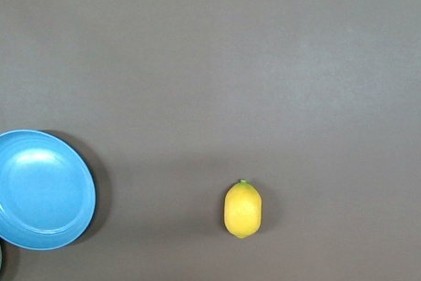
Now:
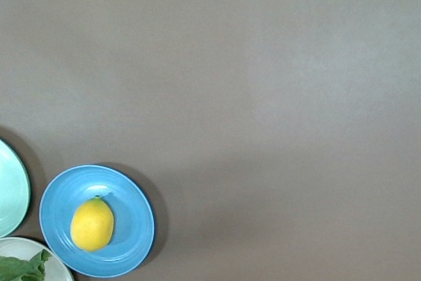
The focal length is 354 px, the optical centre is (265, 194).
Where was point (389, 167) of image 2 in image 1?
[336, 177]
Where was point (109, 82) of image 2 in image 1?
[68, 49]
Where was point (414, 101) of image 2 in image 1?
[367, 118]
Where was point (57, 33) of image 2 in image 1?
out of view
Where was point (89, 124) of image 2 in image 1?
[40, 88]
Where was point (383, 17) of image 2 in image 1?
[349, 33]
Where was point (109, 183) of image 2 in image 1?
[53, 152]
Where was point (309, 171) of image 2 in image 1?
[259, 169]
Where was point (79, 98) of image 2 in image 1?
[32, 60]
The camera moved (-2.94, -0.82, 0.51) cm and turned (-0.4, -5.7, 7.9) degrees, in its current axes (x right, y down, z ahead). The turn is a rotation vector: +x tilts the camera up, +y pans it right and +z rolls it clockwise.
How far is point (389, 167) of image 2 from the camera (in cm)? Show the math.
Match in image 1: (336, 177)
Lens distortion: small
With the camera's turn undone = (336, 177) rotated by (0.4, 5.7, -7.9) degrees = (370, 162)
Disparity in x = 370 - 389 = -19 px
Pixels from centre = 370 - 265 = 105 px
Depth = (focal length × move right - pixels from centre × move ahead) / disparity = (354 × (-2.94) - 105 × 0.51) / (-19) = (-1040.76 - 53.55) / (-19) = -1094.31 / (-19) = 57.6 cm
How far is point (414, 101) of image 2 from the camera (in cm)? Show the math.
Match in image 1: (367, 118)
Lens distortion: small
With the camera's turn undone = (367, 118) rotated by (0.4, 5.7, -7.9) degrees = (394, 97)
Disparity in x = 394 - 414 = -20 px
Pixels from centre = 394 - 265 = 129 px
Depth = (focal length × move right - pixels from centre × move ahead) / disparity = (354 × (-2.94) - 129 × 0.51) / (-20) = (-1040.76 - 65.79) / (-20) = -1106.55 / (-20) = 55.3 cm
